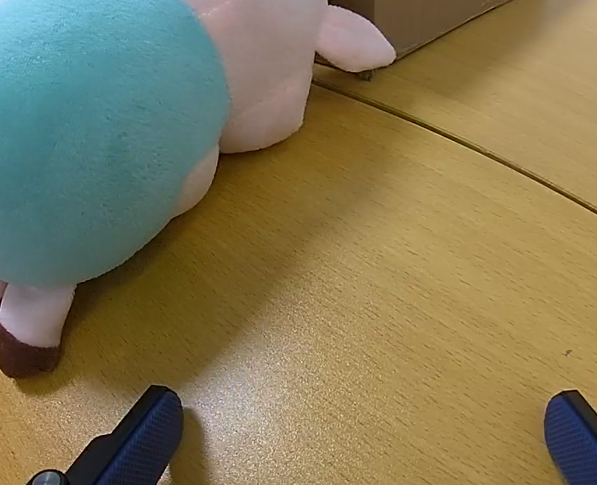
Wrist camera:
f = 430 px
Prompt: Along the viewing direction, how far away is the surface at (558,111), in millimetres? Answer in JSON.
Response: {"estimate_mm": 189}

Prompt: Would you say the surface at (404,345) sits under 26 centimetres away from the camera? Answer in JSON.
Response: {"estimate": true}

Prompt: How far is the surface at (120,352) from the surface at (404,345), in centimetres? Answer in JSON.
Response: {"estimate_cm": 9.1}

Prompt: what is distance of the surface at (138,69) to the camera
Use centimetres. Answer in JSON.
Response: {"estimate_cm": 10.2}

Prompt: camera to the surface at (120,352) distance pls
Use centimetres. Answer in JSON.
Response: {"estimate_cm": 13.1}

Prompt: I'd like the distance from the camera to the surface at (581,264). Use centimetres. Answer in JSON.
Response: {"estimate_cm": 12.9}

